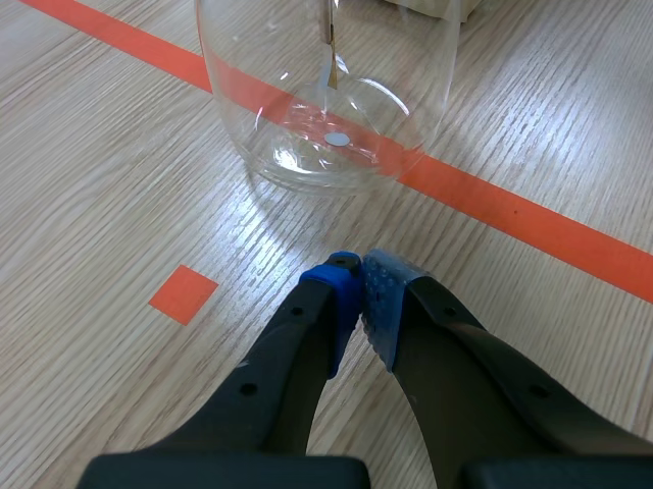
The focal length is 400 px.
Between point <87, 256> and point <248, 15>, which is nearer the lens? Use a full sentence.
For point <248, 15> versus point <87, 256>, closer to the camera is point <87, 256>.

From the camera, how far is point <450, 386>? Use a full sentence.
The range from the camera to point <450, 386> is 4.2 in.

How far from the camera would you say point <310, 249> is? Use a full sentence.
Point <310, 249> sits 6.4 in from the camera.

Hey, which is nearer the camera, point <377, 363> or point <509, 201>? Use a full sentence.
Of point <509, 201> and point <377, 363>, the one nearer the lens is point <377, 363>.

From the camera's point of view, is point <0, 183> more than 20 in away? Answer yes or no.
No

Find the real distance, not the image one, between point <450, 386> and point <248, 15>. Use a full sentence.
The distance from point <450, 386> to point <248, 15> is 9.5 in.

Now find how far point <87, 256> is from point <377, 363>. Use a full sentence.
The 3D distance between point <377, 363> and point <87, 256> comes to 5.1 in.

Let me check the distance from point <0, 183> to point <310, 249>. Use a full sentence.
Measured in 3D, the distance from point <0, 183> to point <310, 249> is 6.3 in.

